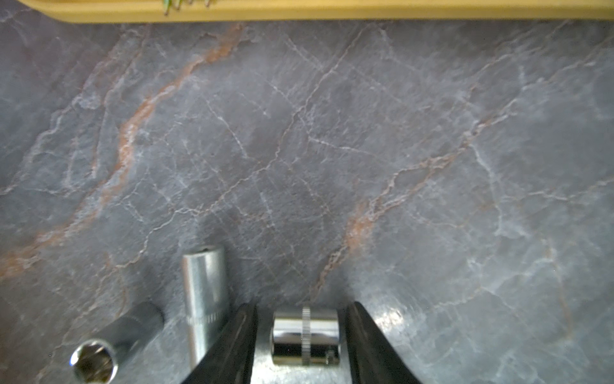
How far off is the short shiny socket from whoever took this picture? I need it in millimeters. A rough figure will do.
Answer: 84
